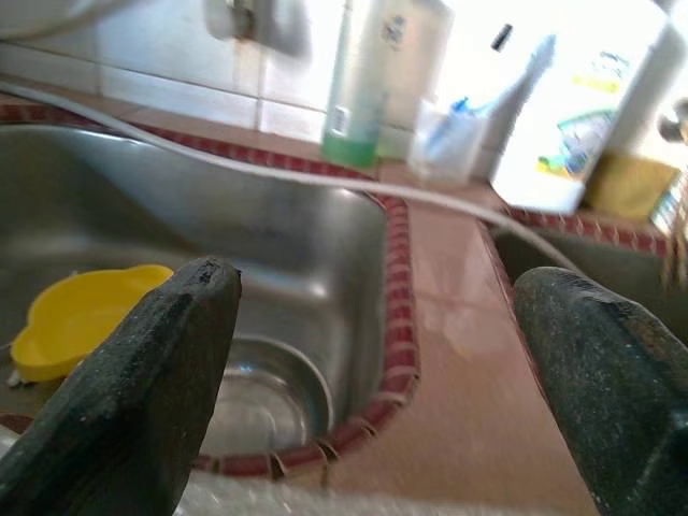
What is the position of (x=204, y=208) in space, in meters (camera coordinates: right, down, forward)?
(-0.144, -0.045, 0.454)

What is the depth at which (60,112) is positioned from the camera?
0.439 metres

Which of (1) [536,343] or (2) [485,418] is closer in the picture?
(1) [536,343]

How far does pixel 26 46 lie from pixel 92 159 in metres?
0.174

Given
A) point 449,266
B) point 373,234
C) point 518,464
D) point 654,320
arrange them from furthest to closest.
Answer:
point 373,234 > point 449,266 > point 518,464 > point 654,320

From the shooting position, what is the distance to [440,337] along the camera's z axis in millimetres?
240

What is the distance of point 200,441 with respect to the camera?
7.7cm

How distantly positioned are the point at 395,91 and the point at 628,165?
26.0 centimetres

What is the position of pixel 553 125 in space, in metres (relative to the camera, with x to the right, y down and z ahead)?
(0.195, -0.116, 0.396)

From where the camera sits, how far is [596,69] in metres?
0.370

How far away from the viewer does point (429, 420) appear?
188mm

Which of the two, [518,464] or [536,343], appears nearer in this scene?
[536,343]

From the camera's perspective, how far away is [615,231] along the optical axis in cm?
44.4

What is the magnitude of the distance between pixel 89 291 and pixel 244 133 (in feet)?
0.749

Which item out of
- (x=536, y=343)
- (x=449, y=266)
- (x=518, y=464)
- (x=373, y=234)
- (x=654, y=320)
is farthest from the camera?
(x=373, y=234)

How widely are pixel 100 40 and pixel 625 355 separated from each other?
1.874 feet

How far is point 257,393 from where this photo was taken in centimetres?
36.9

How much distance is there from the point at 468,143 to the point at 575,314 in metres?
0.366

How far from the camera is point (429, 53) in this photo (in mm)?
450

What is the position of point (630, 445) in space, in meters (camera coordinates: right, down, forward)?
(0.043, 0.029, 0.064)

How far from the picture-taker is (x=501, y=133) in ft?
1.475

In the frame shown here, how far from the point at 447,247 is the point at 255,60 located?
30.3 cm
